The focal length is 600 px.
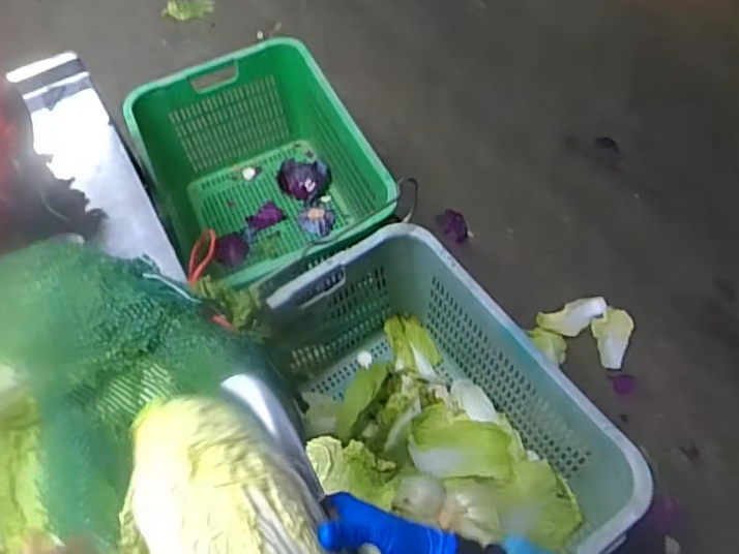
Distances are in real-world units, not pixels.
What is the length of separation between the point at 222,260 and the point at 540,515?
91.0cm

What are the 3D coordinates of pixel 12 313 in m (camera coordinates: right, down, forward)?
(-0.355, 0.037, 0.602)

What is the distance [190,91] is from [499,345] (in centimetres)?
96.6

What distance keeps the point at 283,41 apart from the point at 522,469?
43.41 inches

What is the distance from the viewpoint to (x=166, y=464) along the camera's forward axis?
373mm

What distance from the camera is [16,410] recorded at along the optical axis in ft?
2.014

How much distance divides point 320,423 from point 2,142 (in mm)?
773

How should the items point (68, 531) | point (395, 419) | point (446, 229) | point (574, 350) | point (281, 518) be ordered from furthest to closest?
1. point (446, 229)
2. point (574, 350)
3. point (395, 419)
4. point (68, 531)
5. point (281, 518)

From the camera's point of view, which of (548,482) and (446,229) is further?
(446,229)

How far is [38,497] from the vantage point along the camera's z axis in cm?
57.8

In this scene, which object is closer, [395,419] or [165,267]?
[165,267]

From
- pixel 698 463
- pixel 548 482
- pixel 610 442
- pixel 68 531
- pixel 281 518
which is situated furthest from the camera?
pixel 698 463

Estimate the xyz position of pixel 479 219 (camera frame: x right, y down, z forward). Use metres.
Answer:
(0.337, -0.176, 1.846)

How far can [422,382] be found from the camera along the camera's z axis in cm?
123.6

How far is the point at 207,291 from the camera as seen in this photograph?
67.0 cm

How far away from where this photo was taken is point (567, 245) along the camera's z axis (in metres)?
1.816

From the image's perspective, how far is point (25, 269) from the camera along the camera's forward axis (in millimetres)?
634

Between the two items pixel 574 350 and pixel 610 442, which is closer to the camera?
pixel 610 442

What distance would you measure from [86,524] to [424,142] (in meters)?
1.618

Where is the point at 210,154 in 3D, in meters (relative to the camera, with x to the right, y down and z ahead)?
(-0.429, -0.331, 1.631)

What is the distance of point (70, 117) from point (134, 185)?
0.236 m

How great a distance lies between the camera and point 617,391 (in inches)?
58.95

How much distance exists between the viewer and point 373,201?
129.2 centimetres
